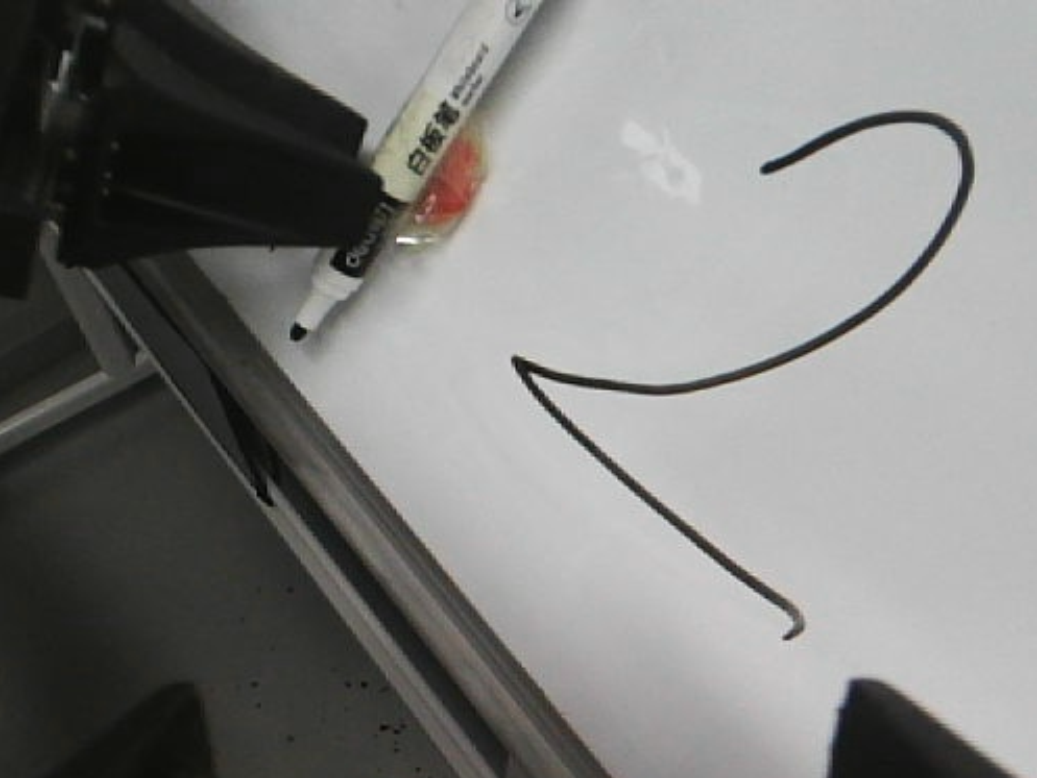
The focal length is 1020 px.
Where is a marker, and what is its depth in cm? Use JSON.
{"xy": [474, 30], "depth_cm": 26.8}
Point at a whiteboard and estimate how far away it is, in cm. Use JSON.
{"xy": [960, 480], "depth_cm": 22.5}
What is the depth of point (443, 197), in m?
0.289
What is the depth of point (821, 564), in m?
0.244
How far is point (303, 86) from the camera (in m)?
0.249
